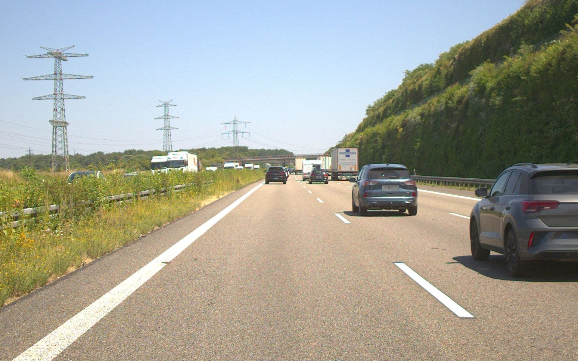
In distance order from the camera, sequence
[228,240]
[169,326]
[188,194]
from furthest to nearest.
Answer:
1. [188,194]
2. [228,240]
3. [169,326]

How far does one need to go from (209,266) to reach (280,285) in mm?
2709

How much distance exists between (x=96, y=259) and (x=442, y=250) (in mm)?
6351

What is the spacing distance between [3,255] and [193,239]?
8.67 metres

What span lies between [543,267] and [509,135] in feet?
210

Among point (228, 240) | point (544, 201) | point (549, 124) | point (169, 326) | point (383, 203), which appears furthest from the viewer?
point (549, 124)

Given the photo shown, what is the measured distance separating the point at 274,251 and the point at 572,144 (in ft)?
140

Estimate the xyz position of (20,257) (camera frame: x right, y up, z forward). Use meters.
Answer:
(-3.46, -1.05, 13.36)

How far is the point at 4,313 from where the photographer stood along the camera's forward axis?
11.0 metres

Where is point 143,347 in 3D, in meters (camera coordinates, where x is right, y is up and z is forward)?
(-1.23, -1.44, 8.79)

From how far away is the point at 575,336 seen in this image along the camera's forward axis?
928 cm

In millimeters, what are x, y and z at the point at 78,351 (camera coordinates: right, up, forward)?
(-1704, -1421, 8425)

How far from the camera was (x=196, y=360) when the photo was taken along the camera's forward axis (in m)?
8.13

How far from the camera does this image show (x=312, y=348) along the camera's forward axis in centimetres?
874

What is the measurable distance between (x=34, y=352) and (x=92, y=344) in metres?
0.58

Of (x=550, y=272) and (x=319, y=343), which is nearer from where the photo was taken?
(x=319, y=343)

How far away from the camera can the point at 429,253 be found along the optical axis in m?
18.2

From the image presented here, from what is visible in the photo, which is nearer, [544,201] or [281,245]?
[544,201]

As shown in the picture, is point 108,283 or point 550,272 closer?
point 550,272

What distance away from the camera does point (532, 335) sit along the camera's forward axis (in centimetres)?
939

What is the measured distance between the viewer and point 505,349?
8635mm

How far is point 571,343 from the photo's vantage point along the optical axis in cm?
903

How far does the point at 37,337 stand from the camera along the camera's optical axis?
30.3 ft
